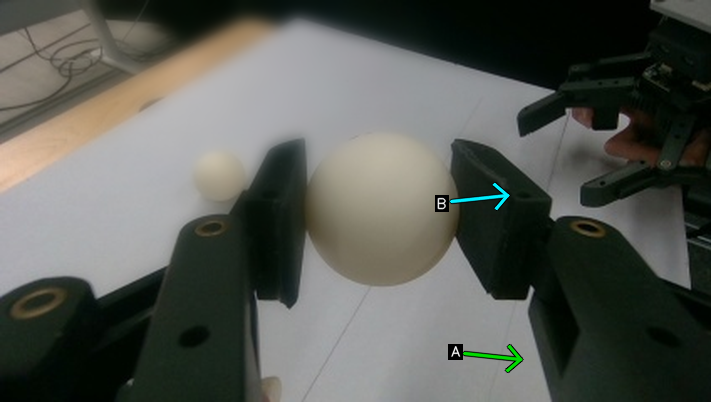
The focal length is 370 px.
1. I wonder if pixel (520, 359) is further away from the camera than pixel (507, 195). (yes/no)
Yes.
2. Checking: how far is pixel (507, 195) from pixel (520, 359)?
7.4 inches
